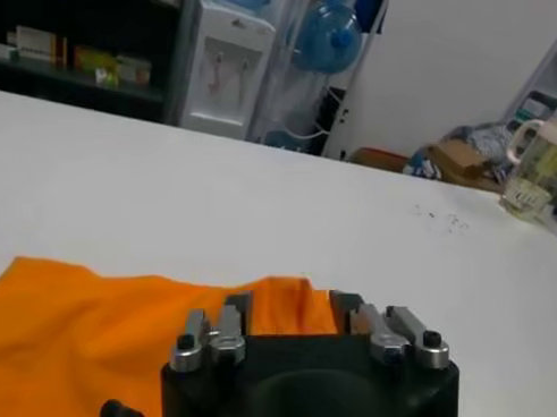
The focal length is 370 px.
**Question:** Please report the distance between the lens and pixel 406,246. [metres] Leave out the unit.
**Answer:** 0.532

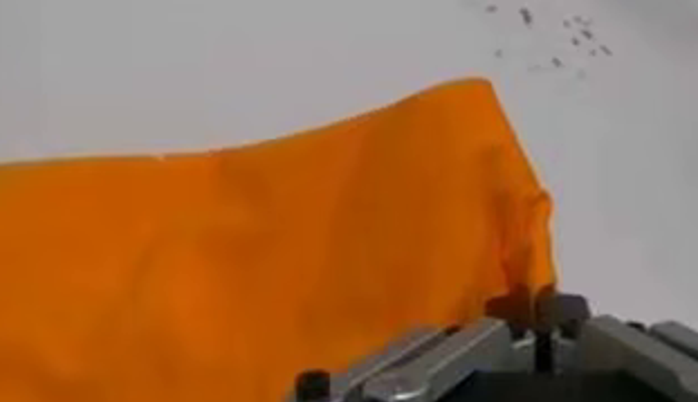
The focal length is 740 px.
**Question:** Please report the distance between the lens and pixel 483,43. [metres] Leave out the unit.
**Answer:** 0.457

